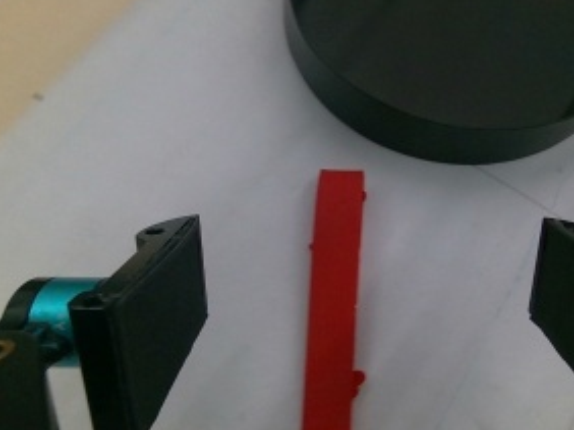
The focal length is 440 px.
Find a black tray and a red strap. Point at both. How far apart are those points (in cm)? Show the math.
Black tray: at (475, 66), depth ≈ 18.5 cm
Red strap: at (334, 312), depth ≈ 14.9 cm
Offset in the image plane ≈ 11.3 cm
Depth offset = 18.5 − 14.9 = 3.6 cm
Distance = √(offset in the image plane² + depth offset²) = √(11.3² + 3.6²) = 11.9 cm
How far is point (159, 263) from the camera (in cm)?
8.1
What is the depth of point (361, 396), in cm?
14.9
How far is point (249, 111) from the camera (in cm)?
18.3
